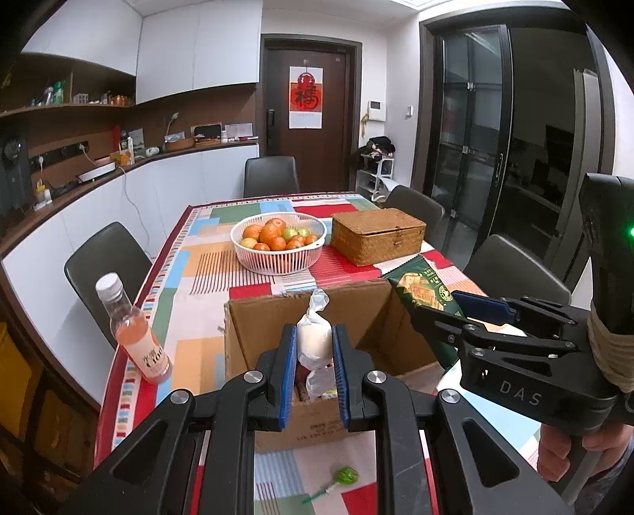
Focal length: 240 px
Which is the closer of the two, the open cardboard box at pixel (253, 336) or the white wrapped candy at pixel (314, 336)? white wrapped candy
Relative to the camera, is the wicker box at pixel (377, 235) farther off than the green lollipop at pixel (340, 477)? Write 1 for yes and 0 for no. 1
Checking: how far is pixel (226, 102) from my camera right now in centimetres? Number only. 166.0
At what distance from the camera does pixel (182, 309) appear in centimetres? Number only. 47.4
Depth estimate for pixel (132, 134), please. Answer in centimetres. Number only. 150.9
